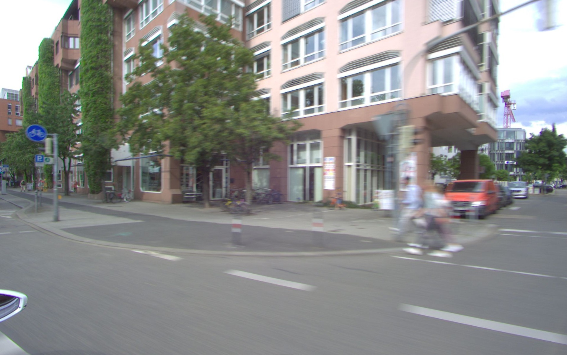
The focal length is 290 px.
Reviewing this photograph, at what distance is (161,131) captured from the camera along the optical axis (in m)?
13.9

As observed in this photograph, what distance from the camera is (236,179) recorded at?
24030mm

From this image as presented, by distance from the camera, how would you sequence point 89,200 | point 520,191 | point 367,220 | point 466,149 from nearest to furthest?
point 367,220 → point 89,200 → point 466,149 → point 520,191

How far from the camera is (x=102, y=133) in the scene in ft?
64.5

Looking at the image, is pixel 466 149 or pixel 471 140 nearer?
pixel 471 140

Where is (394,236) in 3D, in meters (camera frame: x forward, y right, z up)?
(8.73, 3.34, -1.55)

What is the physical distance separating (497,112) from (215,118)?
24844mm

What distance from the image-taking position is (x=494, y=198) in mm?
14926

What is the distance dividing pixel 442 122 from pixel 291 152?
35.3 feet

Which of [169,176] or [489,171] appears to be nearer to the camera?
[169,176]

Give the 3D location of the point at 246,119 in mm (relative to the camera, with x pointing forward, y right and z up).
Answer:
(13604, -1742, 2855)

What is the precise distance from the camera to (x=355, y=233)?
9.01 m

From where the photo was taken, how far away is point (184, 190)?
20.7 metres

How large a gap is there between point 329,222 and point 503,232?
5913 mm

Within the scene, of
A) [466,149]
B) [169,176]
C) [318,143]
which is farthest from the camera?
[466,149]

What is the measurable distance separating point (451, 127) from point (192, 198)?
681 inches

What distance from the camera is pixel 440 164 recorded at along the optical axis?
37.0m

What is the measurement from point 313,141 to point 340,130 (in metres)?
2.87

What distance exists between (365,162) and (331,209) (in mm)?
5432

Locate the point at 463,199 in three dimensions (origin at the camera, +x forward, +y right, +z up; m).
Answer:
(13.82, 8.58, -0.75)

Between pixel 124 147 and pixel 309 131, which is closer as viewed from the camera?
pixel 309 131

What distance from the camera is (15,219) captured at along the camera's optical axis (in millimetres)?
11713

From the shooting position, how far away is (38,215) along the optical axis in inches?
502
